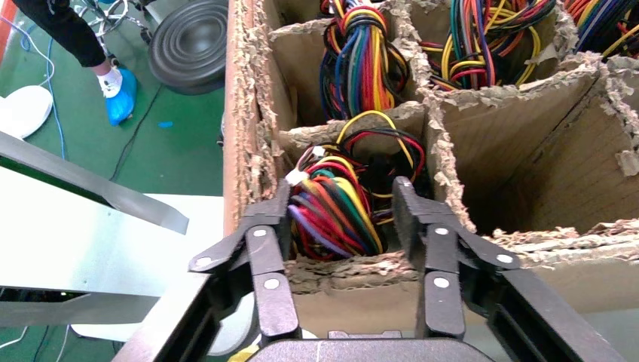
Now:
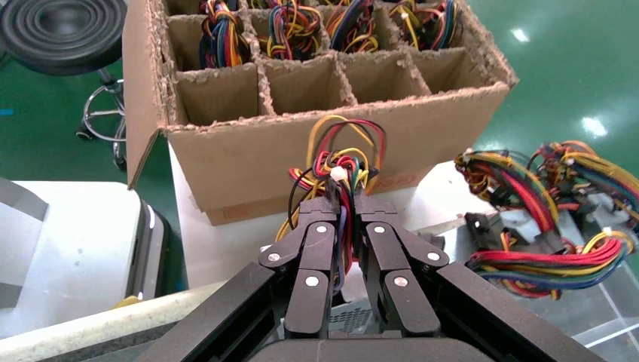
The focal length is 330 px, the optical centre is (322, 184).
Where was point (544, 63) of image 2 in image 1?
out of view
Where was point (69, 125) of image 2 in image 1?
[212, 134]
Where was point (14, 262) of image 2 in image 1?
[162, 277]
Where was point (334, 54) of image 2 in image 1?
[601, 65]
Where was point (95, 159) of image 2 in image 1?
hidden
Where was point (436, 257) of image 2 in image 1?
on the gripper
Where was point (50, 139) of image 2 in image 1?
[198, 147]
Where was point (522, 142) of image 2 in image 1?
out of view
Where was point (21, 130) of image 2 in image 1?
[177, 140]
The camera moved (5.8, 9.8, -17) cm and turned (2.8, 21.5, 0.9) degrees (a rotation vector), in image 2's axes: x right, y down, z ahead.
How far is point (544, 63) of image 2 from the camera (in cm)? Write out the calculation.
Match in image 1: out of view, so can't triangulate
Estimated depth ≈ 181.9 cm
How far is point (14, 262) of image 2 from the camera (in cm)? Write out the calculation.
Match in image 1: (162, 277)
Lens distortion: small
Corrected for the turn = (162, 277) rotated by (-2.8, -21.5, -0.9) degrees = (-40, 334)
Shift in y = 334 − 262 = 72 px
Pixels from centre = 334 − 184 = 150 px
Depth = (focal length × move down − pixels from centre × move ahead) ÷ shift = (330 × 9.8 − 150 × (-17)) ÷ 72 = (3234 − (-2550)) ÷ 72 = 5784 ÷ 72 = 80.3 cm
